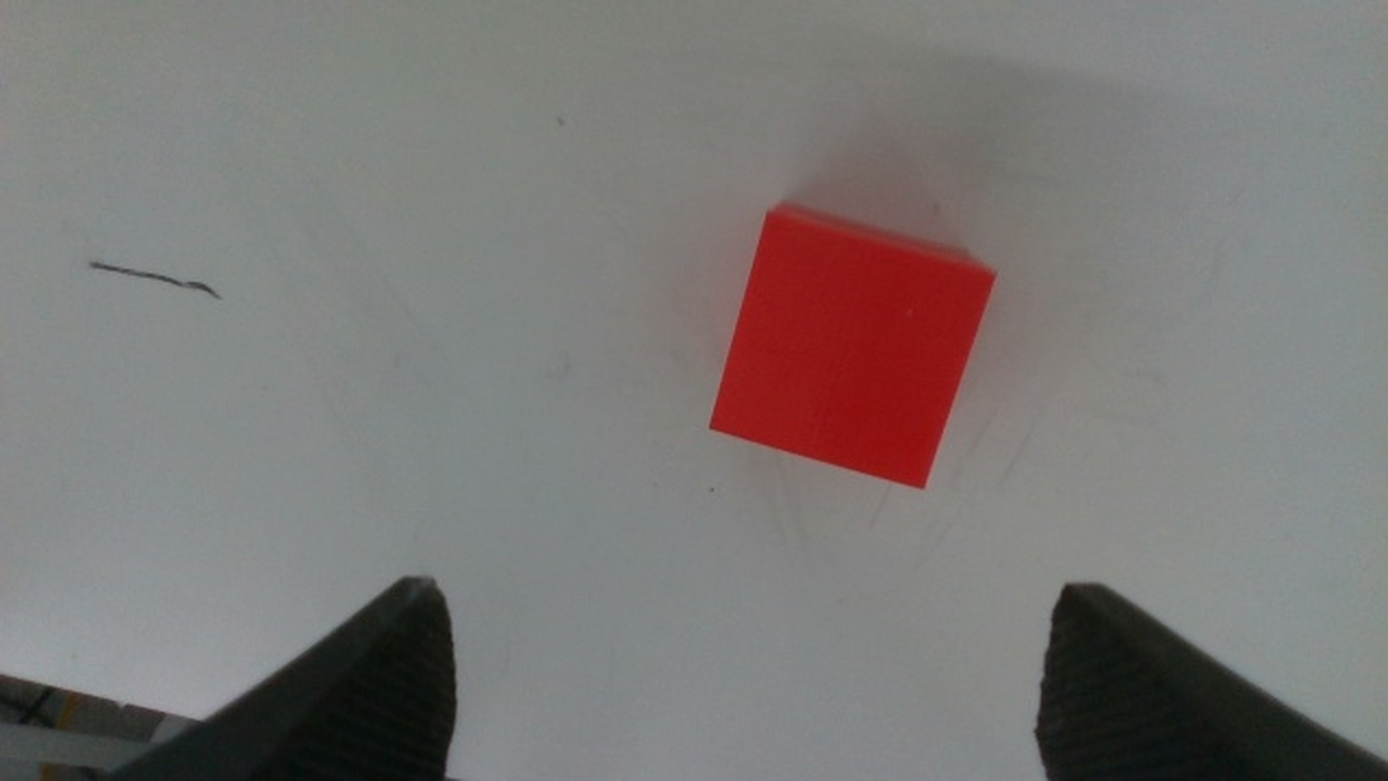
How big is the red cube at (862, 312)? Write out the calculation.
Physical size ≈ 4.9 cm
Edges: (822, 459), (884, 233)
Size in the image = √((884 - 822)² + (459 - 233)²) = 234 px
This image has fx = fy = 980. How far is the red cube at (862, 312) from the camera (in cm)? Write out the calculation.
Distance from the camera = focal length · physical size / size in the image = 980 · 4.9 / 234 = 20.5 cm
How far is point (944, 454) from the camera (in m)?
0.262
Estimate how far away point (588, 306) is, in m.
0.264
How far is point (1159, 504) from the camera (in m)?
0.260
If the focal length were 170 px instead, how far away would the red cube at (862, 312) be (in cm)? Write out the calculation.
Distance from the camera = focal length · physical size / size in the image = 170 · 4.9 / 234 = 3.6 cm
